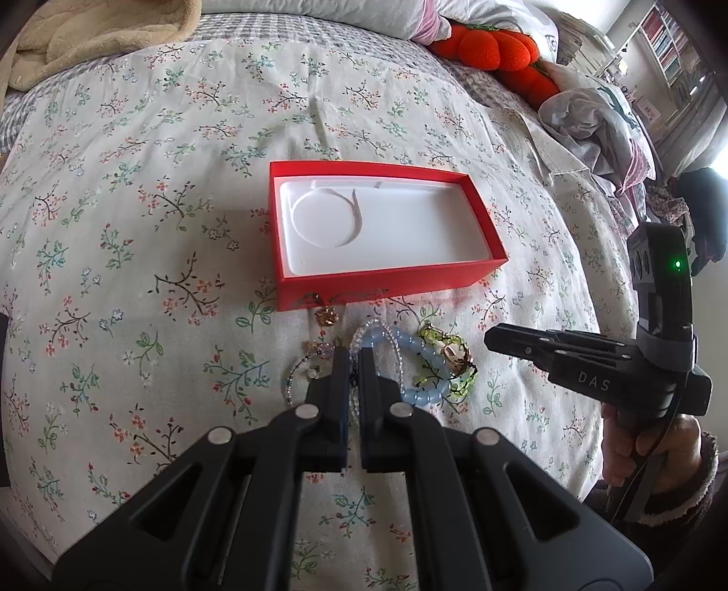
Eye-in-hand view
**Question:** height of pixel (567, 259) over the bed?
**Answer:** 0.0 cm

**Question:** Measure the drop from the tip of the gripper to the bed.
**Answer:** 6.6 cm

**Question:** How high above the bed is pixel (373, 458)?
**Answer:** 12.3 cm

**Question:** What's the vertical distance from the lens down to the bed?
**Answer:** 19.4 cm

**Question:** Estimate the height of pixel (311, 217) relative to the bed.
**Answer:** 3.1 cm

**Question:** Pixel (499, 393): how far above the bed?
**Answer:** 0.0 cm

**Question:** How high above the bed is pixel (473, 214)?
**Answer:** 4.1 cm

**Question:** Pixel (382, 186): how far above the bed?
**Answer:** 3.6 cm

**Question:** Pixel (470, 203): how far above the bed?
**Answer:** 4.2 cm

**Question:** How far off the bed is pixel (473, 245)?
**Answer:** 3.9 cm

